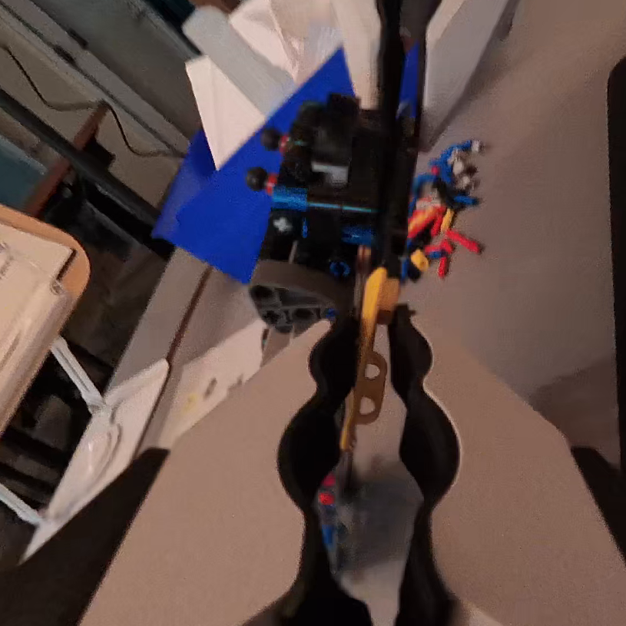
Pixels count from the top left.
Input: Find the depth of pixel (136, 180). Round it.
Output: About 5.15 m.
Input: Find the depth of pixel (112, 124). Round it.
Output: About 5.31 m.
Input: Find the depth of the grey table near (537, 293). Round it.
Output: About 0.32 m.
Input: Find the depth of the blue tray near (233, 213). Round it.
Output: About 0.59 m.
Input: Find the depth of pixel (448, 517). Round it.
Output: About 0.08 m.
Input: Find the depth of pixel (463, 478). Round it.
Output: About 0.09 m.
